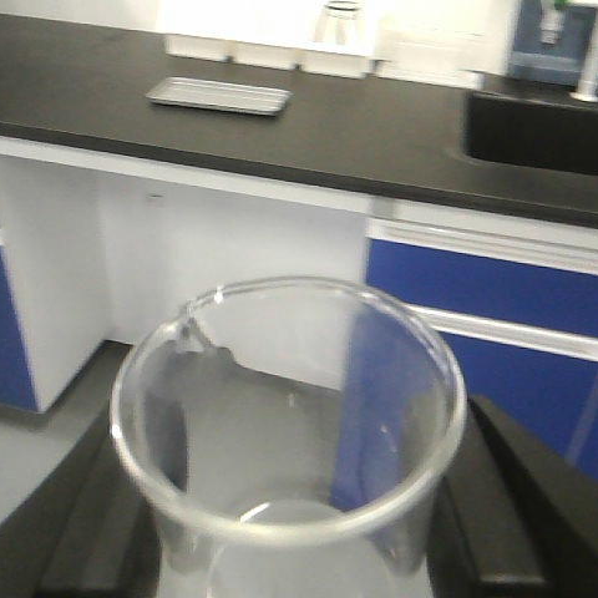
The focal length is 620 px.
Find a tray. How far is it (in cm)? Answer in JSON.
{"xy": [218, 95], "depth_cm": 115.0}
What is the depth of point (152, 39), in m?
1.522
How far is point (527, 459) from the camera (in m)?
0.090
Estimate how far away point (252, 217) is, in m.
1.371
